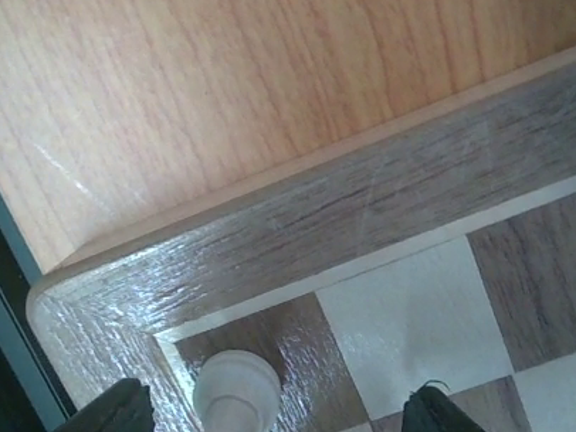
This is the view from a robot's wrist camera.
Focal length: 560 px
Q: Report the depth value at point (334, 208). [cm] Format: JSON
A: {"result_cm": 10.3}
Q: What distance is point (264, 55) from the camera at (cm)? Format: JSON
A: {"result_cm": 12.1}
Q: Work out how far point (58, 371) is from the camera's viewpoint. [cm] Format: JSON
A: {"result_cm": 11.3}
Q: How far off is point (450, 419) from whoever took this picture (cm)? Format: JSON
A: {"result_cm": 7.6}
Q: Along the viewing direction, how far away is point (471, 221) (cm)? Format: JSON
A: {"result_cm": 10.2}
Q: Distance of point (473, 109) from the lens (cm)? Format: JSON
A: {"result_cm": 9.9}
